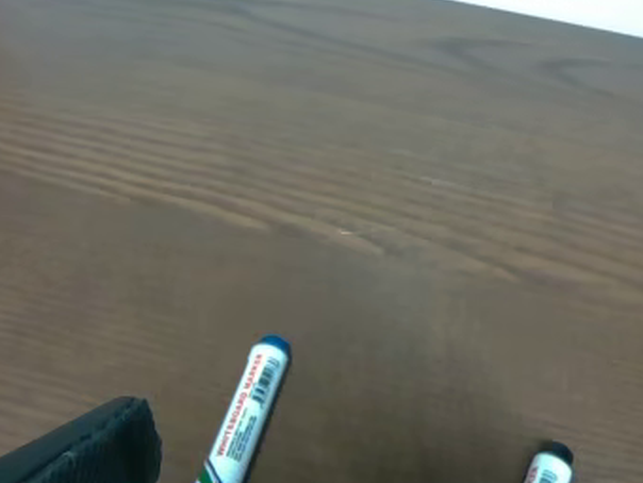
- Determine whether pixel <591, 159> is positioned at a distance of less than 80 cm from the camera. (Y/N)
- Y.
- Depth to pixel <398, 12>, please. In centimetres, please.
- ~53.4 cm.
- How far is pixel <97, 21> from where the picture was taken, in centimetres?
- ~49.4 cm.
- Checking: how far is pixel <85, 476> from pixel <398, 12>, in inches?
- ~20.3 in.
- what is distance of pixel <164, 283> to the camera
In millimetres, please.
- ~310 mm.
